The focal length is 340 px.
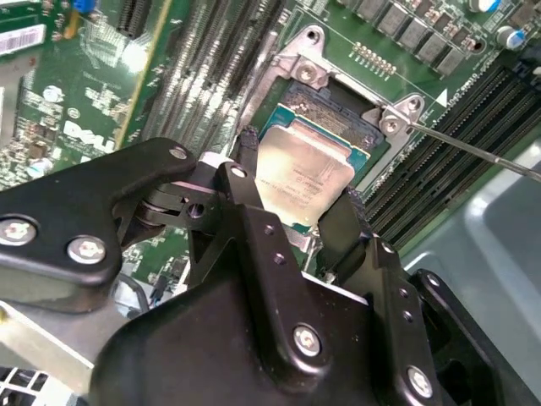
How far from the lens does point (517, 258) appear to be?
14.8 cm

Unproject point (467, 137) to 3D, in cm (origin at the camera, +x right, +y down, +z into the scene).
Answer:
(9.5, -3.0, 15.9)

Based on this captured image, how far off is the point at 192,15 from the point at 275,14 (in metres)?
0.034

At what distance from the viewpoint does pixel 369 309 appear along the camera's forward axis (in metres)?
0.090

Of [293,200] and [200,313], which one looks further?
[293,200]

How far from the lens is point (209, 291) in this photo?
0.228 feet

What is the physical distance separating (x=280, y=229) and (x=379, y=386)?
4.1cm

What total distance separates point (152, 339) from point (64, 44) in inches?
5.79

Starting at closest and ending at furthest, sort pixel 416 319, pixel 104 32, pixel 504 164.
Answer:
pixel 416 319
pixel 504 164
pixel 104 32

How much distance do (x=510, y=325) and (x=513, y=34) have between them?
4.59 inches

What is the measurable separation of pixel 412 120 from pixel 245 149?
8.3 cm

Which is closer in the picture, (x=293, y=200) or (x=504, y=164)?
(x=504, y=164)

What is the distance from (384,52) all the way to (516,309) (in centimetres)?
12.1

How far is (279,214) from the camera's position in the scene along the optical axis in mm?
159

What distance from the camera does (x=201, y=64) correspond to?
14.6 cm

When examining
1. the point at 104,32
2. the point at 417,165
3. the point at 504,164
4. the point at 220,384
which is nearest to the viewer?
the point at 220,384

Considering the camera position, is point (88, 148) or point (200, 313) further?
point (88, 148)

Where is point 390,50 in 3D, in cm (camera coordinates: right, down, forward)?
(5.1, -6.4, 14.1)

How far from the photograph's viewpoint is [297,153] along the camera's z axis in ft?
0.456

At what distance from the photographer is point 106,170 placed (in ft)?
0.270

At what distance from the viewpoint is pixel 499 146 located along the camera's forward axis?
16.1 cm

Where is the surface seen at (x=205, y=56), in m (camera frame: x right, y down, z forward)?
(-0.027, -0.062, 0.144)

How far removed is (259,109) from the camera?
0.157m
